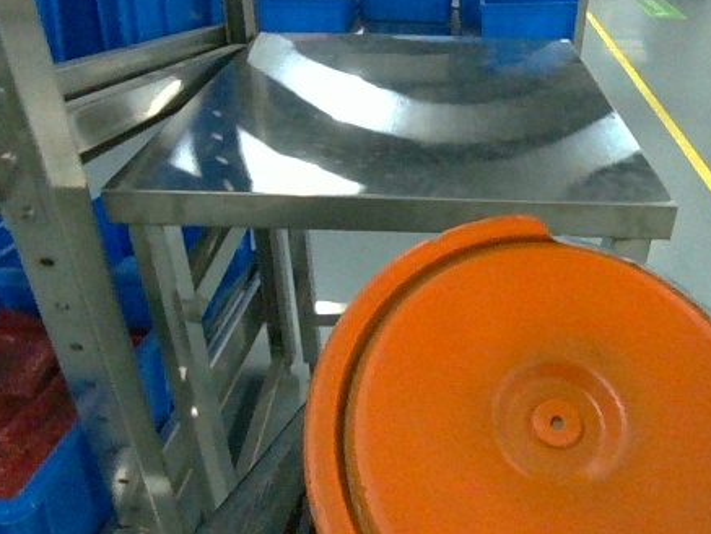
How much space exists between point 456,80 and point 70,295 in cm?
58.2

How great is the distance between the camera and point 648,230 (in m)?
0.601

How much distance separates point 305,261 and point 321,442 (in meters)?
1.310

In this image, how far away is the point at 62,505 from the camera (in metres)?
0.746

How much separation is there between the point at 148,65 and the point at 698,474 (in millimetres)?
894

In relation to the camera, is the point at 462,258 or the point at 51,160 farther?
the point at 51,160

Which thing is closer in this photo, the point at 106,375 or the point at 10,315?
the point at 106,375

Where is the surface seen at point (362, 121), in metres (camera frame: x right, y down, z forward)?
(0.009, -0.179, 0.799)

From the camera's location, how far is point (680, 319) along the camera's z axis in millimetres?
65

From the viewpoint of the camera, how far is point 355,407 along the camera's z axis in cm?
6.7

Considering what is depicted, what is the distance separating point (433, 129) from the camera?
0.772m

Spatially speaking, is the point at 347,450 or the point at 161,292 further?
the point at 161,292

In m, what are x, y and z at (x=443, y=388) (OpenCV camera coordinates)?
(0.009, 0.012, 0.067)

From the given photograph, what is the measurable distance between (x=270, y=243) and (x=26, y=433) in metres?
0.565

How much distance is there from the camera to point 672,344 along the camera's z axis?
0.065 meters

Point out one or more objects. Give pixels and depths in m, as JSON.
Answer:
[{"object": "orange cap", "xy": [557, 428], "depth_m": 0.065}]

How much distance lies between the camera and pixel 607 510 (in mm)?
63

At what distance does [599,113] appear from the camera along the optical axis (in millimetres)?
798
